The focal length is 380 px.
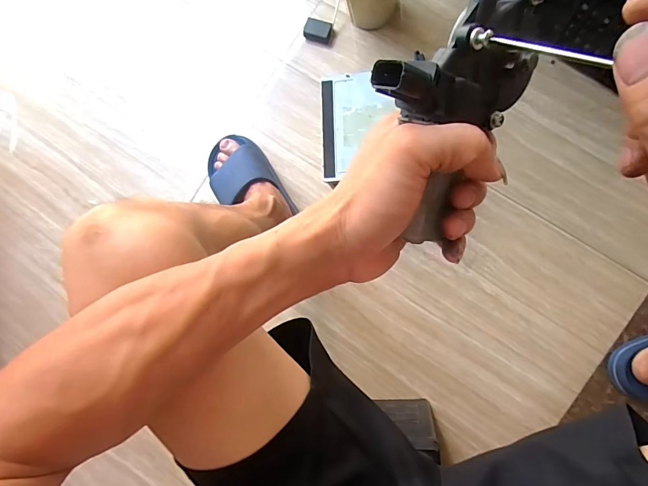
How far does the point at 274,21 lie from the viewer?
2.528ft

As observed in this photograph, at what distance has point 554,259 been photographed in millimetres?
653

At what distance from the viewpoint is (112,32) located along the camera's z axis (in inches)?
33.08

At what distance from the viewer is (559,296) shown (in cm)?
64.4

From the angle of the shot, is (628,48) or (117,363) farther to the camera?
(117,363)

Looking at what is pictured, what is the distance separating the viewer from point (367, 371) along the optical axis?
2.299 ft

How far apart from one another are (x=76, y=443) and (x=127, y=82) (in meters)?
0.809

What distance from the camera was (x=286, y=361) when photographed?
0.367 metres

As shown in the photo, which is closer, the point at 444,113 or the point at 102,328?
the point at 444,113

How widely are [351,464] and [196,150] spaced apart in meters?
0.663

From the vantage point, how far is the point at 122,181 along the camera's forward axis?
2.753 ft

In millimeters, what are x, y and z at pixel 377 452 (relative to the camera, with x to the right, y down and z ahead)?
(60, 231, 409)

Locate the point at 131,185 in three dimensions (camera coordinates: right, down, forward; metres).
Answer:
(-0.395, -0.118, 0.837)

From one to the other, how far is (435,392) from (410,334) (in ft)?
0.366

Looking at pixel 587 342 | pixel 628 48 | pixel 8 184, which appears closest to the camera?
pixel 628 48

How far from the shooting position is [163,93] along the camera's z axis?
0.825 meters

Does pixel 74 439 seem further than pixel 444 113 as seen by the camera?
Yes

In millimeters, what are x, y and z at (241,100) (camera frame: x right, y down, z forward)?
(-162, -286, 798)

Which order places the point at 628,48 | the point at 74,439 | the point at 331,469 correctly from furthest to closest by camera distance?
the point at 331,469, the point at 74,439, the point at 628,48

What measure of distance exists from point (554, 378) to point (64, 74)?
1.131 meters

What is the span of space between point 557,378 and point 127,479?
2.795 ft

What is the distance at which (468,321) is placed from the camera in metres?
0.669

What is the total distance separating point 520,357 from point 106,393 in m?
0.649
